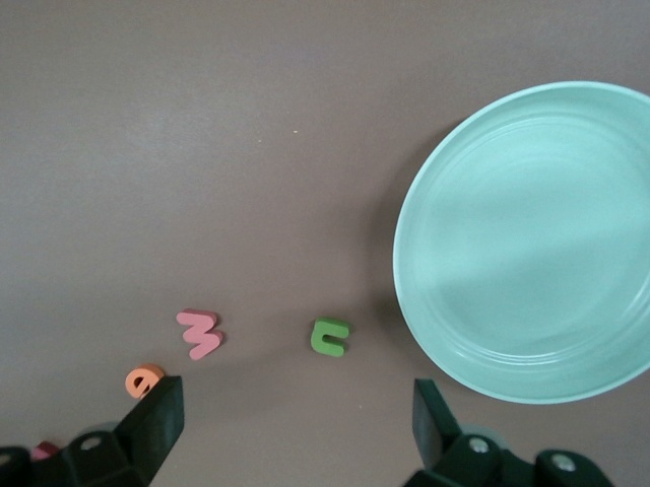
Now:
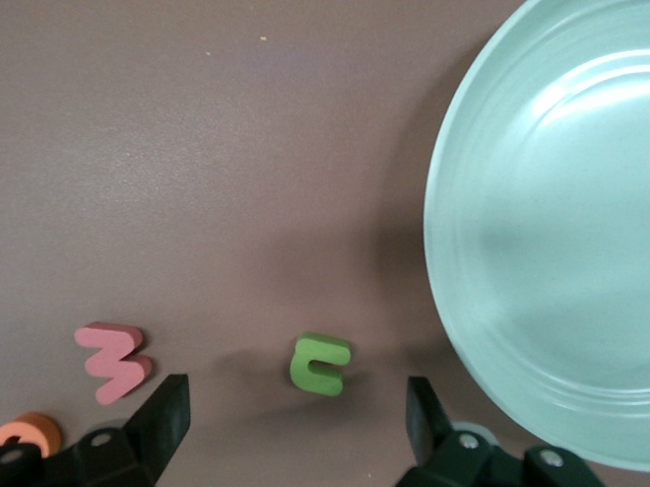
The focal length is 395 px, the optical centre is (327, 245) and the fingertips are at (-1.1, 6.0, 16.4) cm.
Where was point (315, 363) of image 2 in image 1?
[326, 336]
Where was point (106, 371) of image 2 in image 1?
[195, 339]
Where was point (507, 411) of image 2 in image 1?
[436, 362]
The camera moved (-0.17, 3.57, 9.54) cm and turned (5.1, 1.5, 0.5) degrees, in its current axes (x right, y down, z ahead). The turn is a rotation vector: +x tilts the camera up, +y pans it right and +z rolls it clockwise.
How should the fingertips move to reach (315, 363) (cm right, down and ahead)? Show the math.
Same point in image 1: (326, 336)
Lens distortion: small, but the parallax is too slight for a reliable depth
Estimated depth ≈ 17.6 cm
Right of the camera = (x - centre x) · depth / focal length = (315 - 327) · 17.6 / 395 = -0.5 cm
Down from the camera = (y - centre y) · depth / focal length = (363 - 245) · 17.6 / 395 = 5.3 cm
Offset = (right, down, depth) - fingertips = (-0.5, 5.3, 17.6) - (-1.1, 6.0, 16.4) = (0.6, -0.7, 1.2) cm
Between the fingers? maybe
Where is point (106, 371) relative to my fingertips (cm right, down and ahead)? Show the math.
Same point in image 1: (195, 339)
Lens distortion: small
Corrected for the turn = (195, 339) rotated by (-5.1, -1.5, -0.5) degrees = (181, 379)
Parallax in x = 181 - 106 = 75 px
Pixels from centre = 181 - 327 = -146 px
Depth = (focal length · move right - pixels from centre · move ahead) / parallax = (395 · (-0.17) - (-146) · 9.54) / 75 = (-67.15 - (-1392.84)) / 75 = 1325.69 / 75 = 17.7 cm
Right of the camera ≈ -10.1 cm
Down from the camera ≈ 5.7 cm
Offset = (right, down, depth) - fingertips = (-10.1, 5.7, 17.7) - (-1.1, 6.0, 16.4) = (-9.0, -0.3, 1.3) cm
Between the fingers? no
